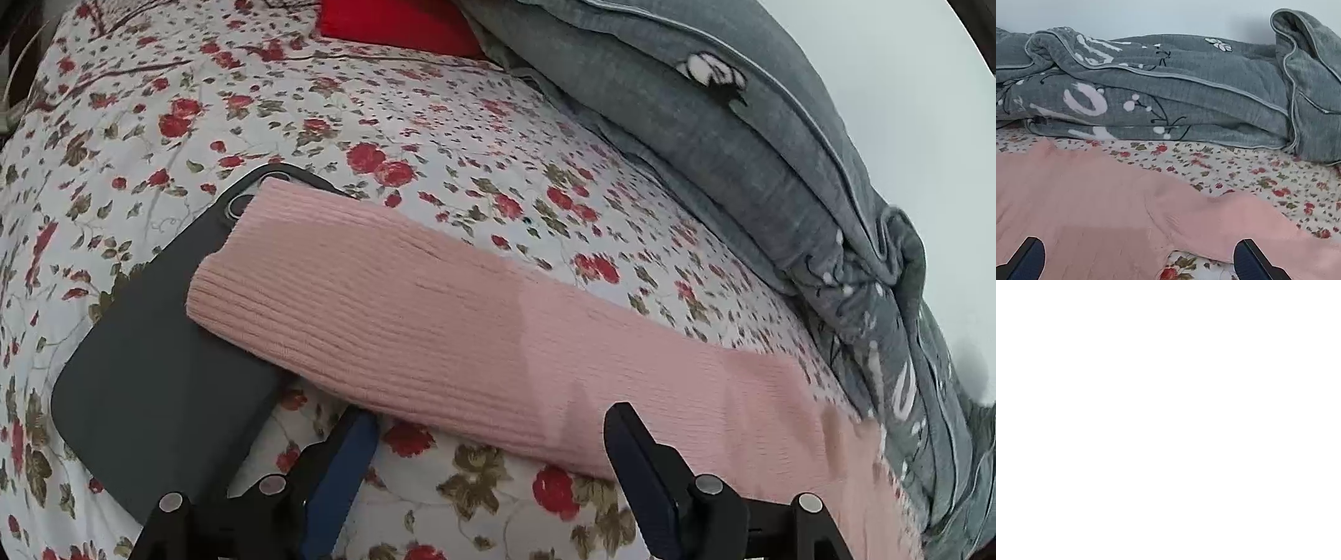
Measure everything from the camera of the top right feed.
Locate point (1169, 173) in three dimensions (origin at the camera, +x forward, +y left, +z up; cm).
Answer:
(41.7, -0.1, -5.7)

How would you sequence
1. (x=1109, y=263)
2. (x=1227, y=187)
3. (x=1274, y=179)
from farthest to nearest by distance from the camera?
1. (x=1274, y=179)
2. (x=1227, y=187)
3. (x=1109, y=263)

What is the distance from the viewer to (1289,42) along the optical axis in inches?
21.67

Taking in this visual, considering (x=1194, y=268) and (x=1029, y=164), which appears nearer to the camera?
(x=1194, y=268)

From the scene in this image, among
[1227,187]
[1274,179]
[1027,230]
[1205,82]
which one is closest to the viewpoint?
[1027,230]

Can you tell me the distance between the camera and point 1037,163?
1.265ft

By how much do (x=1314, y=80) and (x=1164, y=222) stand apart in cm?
46.0

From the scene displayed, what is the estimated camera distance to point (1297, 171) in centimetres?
46.3

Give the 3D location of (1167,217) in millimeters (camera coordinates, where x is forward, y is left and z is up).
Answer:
(293, 0, -95)

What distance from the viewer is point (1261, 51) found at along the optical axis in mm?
725

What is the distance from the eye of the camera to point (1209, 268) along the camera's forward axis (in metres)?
0.231

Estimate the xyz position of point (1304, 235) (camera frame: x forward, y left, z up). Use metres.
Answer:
(0.277, -0.186, -0.119)

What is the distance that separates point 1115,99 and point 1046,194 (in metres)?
0.250

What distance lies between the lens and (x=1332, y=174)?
0.469 metres

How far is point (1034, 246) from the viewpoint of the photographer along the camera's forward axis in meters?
0.089

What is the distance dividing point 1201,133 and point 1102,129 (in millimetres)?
208

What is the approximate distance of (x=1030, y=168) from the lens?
0.371m

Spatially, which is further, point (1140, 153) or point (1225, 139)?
point (1225, 139)

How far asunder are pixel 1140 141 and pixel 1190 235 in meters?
0.268

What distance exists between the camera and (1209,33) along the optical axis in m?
0.769

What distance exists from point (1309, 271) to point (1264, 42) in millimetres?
764

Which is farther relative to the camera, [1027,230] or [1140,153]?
[1140,153]

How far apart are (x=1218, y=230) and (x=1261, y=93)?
33.9cm
